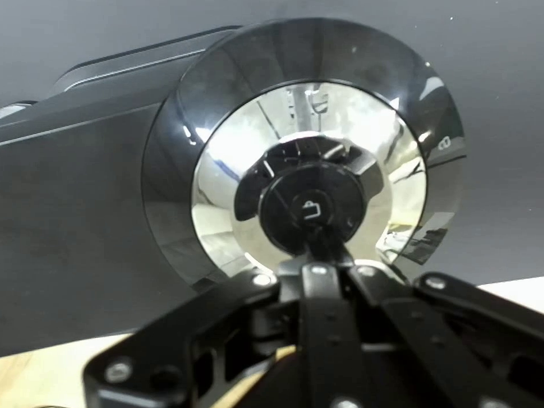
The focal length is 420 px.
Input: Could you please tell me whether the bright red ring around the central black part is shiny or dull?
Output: It's shiny, but silver, not red.
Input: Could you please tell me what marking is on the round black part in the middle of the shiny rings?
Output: It has a small, pale cup-shaped symbol on it.
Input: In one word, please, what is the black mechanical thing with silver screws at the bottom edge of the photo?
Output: Gripper
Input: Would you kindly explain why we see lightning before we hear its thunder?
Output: Light travels through air much faster than sound does.
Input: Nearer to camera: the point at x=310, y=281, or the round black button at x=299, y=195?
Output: The point at x=310, y=281.
